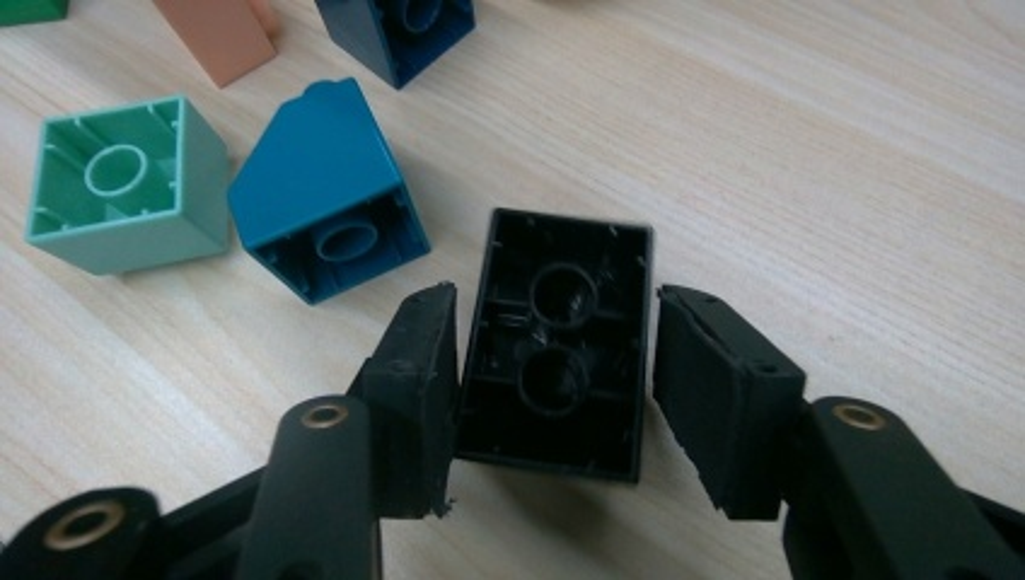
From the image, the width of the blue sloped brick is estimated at 3 cm.
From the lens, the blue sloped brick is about 10 cm away.
